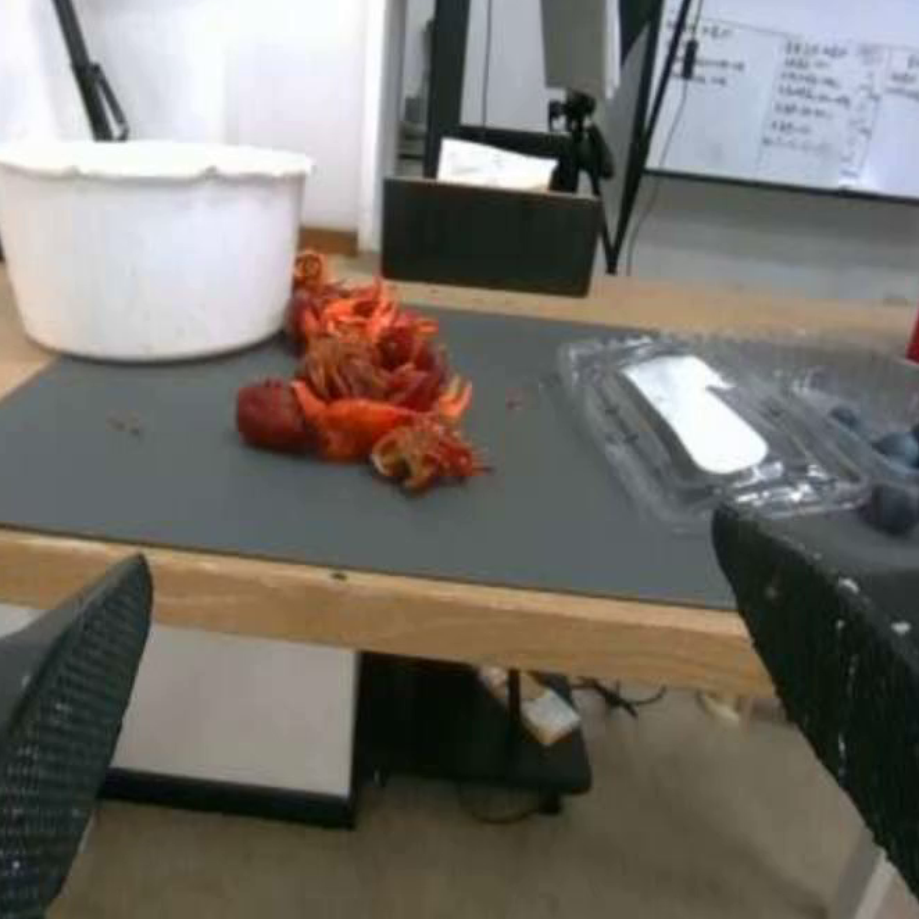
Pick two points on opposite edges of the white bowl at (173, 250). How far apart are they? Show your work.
Physical size ≈ 18.3 cm
Endpoints: (4, 250), (294, 250)
Apparent size = 294 - 4 = 290 px
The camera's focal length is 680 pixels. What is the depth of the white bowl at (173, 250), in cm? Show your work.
Depth = focal length × physical size / apparent size = 680 × 18.3 / 290 = 42.9 cm
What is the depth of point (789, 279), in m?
2.713
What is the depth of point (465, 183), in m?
0.679
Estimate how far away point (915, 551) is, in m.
0.306
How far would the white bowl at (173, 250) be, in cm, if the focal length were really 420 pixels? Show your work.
Depth = focal length × physical size / apparent size = 420 × 18.3 / 290 = 26.5 cm
